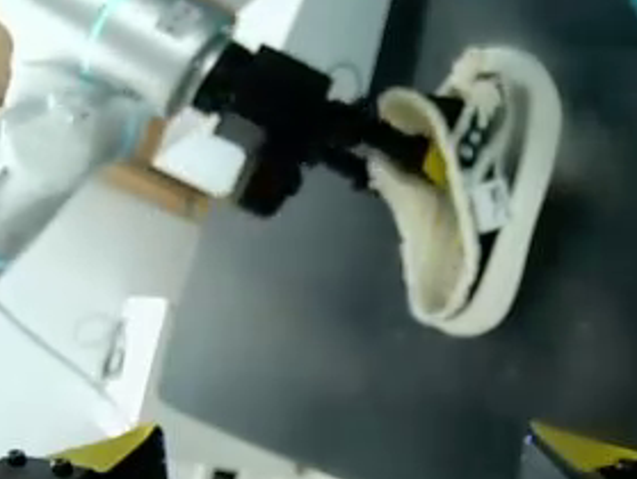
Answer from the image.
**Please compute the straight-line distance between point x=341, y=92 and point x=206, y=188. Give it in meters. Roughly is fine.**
0.35 meters

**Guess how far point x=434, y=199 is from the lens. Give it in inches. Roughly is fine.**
15 inches

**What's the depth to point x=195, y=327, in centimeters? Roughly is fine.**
78 centimeters

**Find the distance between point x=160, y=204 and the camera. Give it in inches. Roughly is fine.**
61 inches

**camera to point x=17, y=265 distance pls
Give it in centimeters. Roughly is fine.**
136 centimeters

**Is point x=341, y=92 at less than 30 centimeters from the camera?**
no

